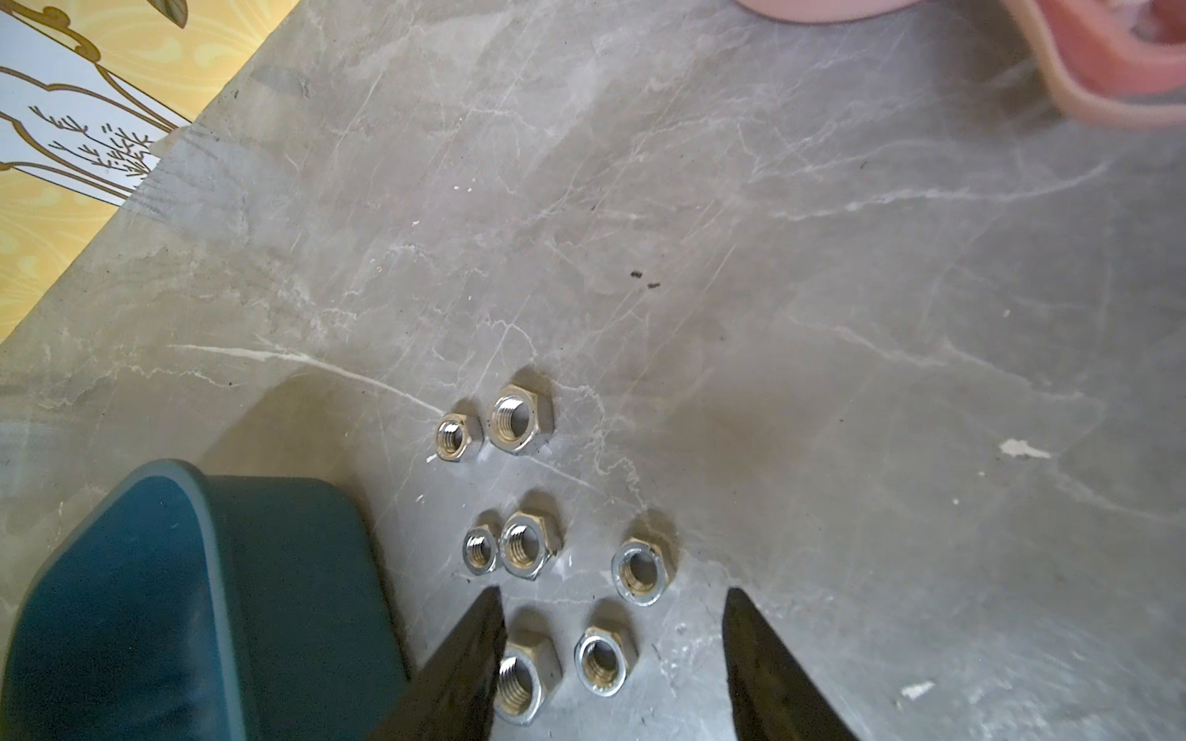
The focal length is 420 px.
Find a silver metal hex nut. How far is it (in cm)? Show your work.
Location: (603, 654)
Endpoints: (586, 687), (619, 631)
Apparent size = √((619 − 586)² + (687 − 631)²) = 65 px
Physical size ≈ 2.1 cm
Depth = focal length × physical size ÷ apparent size = 420 × 2.1 ÷ 65 = 13.6 cm
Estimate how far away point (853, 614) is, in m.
0.123
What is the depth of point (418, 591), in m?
0.183
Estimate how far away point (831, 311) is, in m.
0.138
